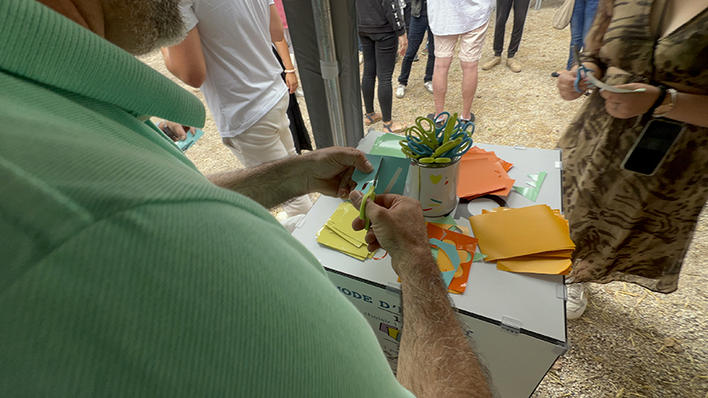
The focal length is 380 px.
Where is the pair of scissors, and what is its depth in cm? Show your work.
Position in the image: (371, 196)
Edge pixels: (364, 227), (381, 157)
Size in the image = √((381 − 364)² + (227 − 157)²) = 72 px
Physical size ≈ 11.7 cm
Distance = focal length × physical size ÷ size in the image = 380 × 11.7 ÷ 72 = 61.8 cm
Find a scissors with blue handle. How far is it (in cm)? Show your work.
Position in the image: (580, 71)
Edge pixels: (576, 44), (584, 92)
Size in the image = √((584 − 576)² + (92 − 44)²) = 49 px
Physical size ≈ 10.1 cm
Distance = focal length × physical size ÷ size in the image = 380 × 10.1 ÷ 49 = 78.3 cm
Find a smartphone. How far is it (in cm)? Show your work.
Position in the image: (652, 146)
Edge pixels: (630, 171), (674, 122)
Size in the image = √((674 − 630)² + (171 − 122)²) = 66 px
Physical size ≈ 12.4 cm
Distance = focal length × physical size ÷ size in the image = 380 × 12.4 ÷ 66 = 71.4 cm
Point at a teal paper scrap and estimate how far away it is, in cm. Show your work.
Position in the image: (386, 175)
Edge pixels: (352, 179), (407, 171)
Size in the image = √((407 − 352)² + (179 − 171)²) = 56 px
Physical size ≈ 10.0 cm
Distance = focal length × physical size ÷ size in the image = 380 × 10.0 ÷ 56 = 67.9 cm
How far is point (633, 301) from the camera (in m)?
1.082
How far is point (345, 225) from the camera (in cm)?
71.9
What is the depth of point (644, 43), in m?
0.687
